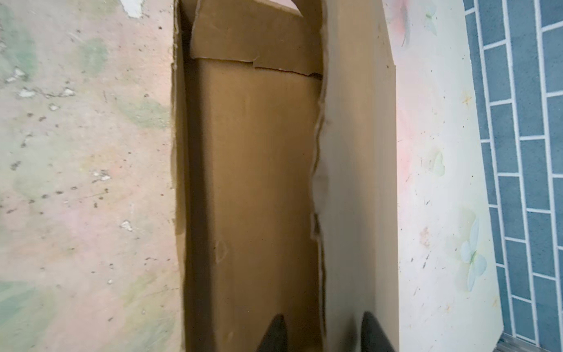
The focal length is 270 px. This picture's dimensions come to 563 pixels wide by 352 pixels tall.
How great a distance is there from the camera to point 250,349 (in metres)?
0.12

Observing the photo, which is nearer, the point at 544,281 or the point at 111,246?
the point at 111,246

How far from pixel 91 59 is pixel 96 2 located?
0.03 meters

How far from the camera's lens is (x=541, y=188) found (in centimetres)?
41.8

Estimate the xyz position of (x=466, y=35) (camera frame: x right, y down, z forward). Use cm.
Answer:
(30.9, -21.9, 41.7)

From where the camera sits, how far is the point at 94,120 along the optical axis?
178 mm

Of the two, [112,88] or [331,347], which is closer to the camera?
[331,347]

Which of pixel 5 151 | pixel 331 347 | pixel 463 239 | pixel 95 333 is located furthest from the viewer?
pixel 463 239

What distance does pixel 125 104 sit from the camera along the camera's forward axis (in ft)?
0.61

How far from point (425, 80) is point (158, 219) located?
357 mm

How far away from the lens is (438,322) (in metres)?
0.39

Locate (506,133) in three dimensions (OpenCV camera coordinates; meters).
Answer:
(0.403, -0.072, 0.439)

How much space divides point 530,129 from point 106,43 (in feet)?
1.87

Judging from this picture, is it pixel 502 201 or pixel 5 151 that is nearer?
pixel 5 151

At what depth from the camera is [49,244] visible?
17.0 cm

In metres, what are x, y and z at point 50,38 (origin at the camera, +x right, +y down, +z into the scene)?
(-0.123, -0.070, 0.168)

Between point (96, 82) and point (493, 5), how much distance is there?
54.9 cm

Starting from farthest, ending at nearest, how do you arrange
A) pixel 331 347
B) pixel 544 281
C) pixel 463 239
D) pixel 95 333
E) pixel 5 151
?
pixel 544 281, pixel 463 239, pixel 95 333, pixel 5 151, pixel 331 347

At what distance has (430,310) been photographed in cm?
37.2

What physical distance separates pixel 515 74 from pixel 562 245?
0.948 ft

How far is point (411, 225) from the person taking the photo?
1.132 ft

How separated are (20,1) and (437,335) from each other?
0.53 meters

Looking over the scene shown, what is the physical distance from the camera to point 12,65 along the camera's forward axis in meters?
0.16
